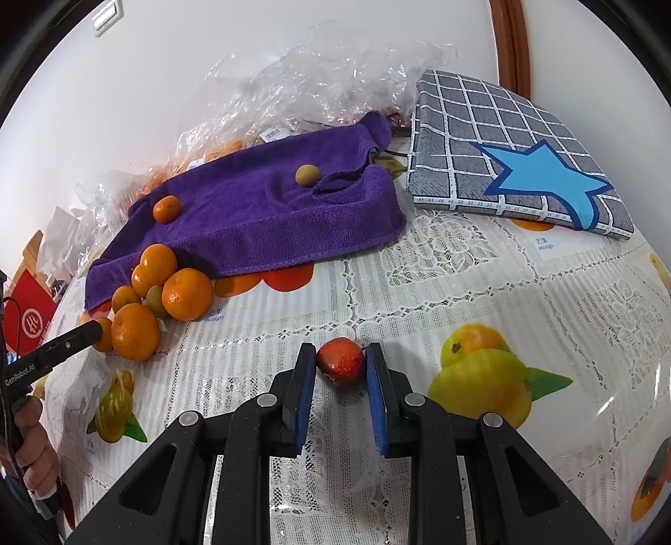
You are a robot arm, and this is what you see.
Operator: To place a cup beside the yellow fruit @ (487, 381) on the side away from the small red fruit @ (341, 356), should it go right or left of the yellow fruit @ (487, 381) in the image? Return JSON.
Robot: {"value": "right"}
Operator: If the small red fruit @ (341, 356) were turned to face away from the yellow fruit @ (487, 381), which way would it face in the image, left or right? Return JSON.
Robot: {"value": "left"}
